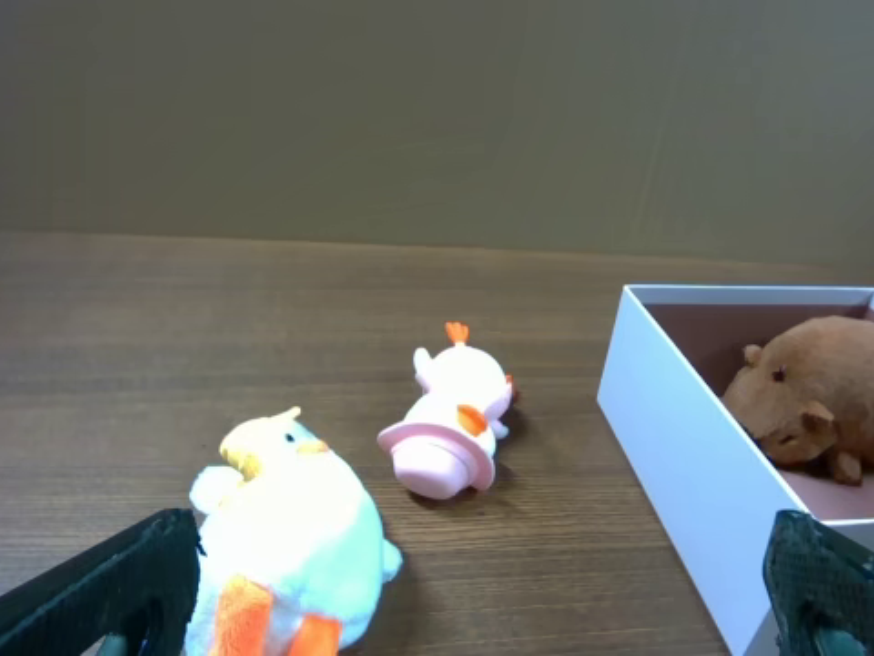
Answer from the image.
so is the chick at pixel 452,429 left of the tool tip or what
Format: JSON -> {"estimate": true}
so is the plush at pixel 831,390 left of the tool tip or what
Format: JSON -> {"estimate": false}
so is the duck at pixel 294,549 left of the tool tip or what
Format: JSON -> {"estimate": true}
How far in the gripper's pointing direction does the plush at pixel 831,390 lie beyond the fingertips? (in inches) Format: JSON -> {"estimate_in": 8.3}
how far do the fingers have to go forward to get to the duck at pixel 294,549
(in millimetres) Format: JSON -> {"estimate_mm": 84}
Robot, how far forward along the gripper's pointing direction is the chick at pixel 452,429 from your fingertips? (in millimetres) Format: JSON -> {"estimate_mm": 175}
